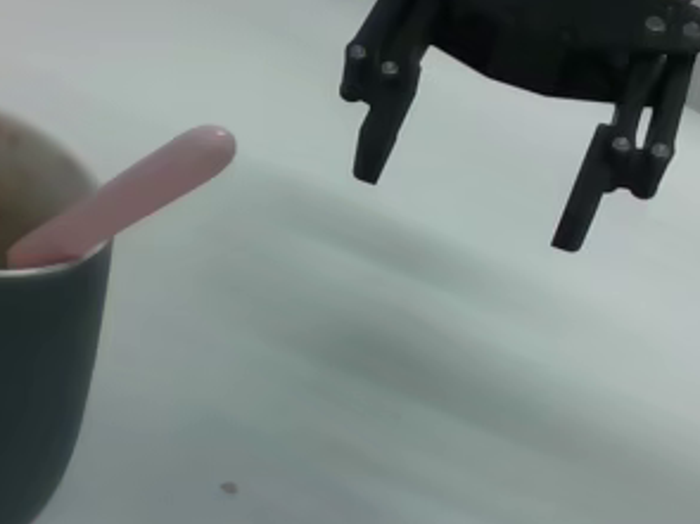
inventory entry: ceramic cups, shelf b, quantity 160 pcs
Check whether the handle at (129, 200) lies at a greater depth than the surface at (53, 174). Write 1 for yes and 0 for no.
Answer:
0
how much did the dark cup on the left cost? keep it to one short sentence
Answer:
i can't tell its price from the photo.
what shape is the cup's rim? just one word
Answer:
round
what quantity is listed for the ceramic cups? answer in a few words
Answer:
160 pcs
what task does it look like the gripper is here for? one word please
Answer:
stirring
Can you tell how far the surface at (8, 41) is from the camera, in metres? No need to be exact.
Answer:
0.59 meters
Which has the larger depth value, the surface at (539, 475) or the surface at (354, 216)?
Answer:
the surface at (354, 216)
